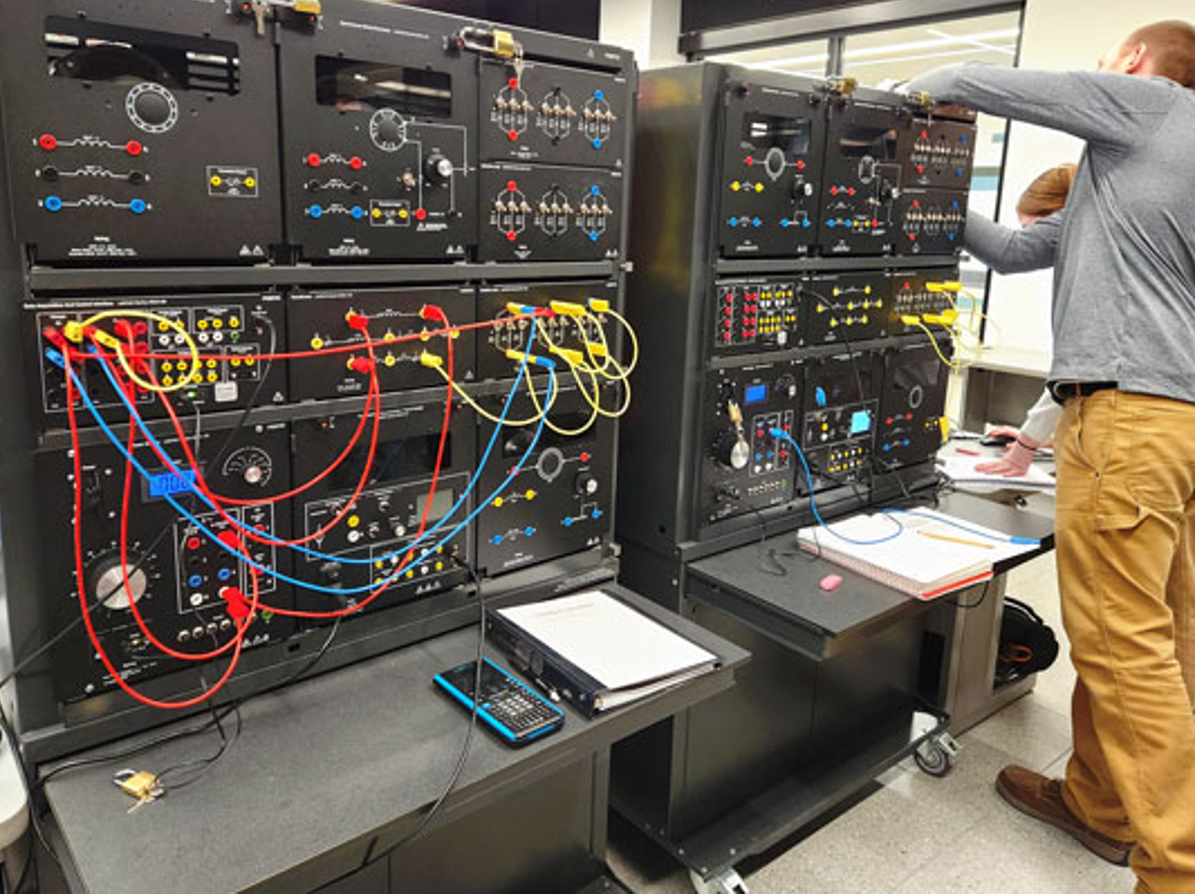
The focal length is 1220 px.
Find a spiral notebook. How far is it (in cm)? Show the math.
Location: (913, 550)
Edge pixels: (797, 538), (1036, 547)
Size in the image = sqrt((1036 - 797)^2 + (547 - 538)^2) = 239 px
Physical size: about 43.1 cm
Distance = focal length * physical size / size in the image = 1220 * 43.1 / 239 = 220.0 cm
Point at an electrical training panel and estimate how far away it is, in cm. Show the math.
Location: (785, 301)
Edge pixels: (736, 543), (830, 81)
Size in the image = sqrt((830 - 736)^2 + (543 - 81)^2) = 471 px
Physical size: about 85.7 cm
Distance = focal length * physical size / size in the image = 1220 * 85.7 / 471 = 222.0 cm
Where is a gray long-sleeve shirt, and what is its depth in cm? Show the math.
Location: (1119, 227)
Edge pixels: (1061, 75), (1191, 402)
Size in the image = sqrt((1191 - 1061)^2 + (402 - 75)^2) = 352 px
Physical size: about 62.7 cm
Distance = focal length * physical size / size in the image = 1220 * 62.7 / 352 = 217.3 cm
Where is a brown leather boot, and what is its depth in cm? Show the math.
Location: (1057, 812)
Edge pixels: (1001, 771), (1126, 861)
Size in the image = sqrt((1126 - 1001)^2 + (861 - 771)^2) = 154 px
Physical size: about 31.9 cm
Distance = focal length * physical size / size in the image = 1220 * 31.9 / 154 = 252.7 cm
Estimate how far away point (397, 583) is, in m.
1.798
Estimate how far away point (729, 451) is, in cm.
216.5
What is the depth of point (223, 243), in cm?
156.9
